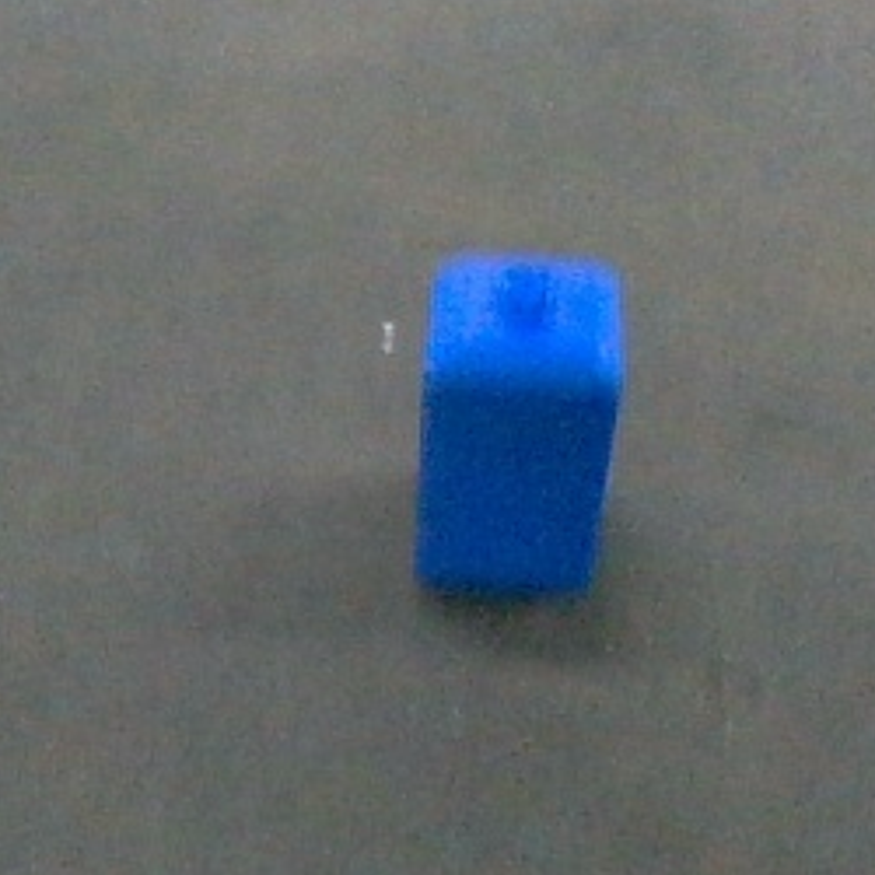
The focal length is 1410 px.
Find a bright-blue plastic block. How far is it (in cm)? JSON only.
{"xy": [523, 425], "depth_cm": 32.1}
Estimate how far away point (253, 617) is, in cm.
35.9
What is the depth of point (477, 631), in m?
0.35
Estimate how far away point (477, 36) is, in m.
0.61
